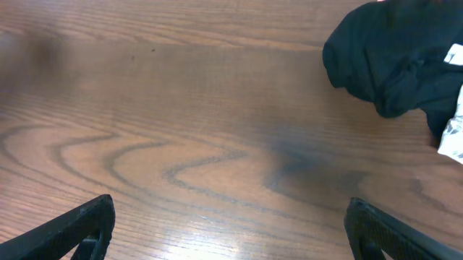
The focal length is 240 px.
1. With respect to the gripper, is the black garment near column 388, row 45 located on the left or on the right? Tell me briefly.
From what I can see, right.
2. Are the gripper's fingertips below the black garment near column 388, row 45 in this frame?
Yes.
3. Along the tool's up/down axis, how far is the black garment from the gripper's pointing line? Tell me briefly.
Estimate: 0.045 m up.
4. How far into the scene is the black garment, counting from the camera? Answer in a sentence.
The depth is 0.290 m.
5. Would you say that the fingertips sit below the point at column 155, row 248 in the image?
No.
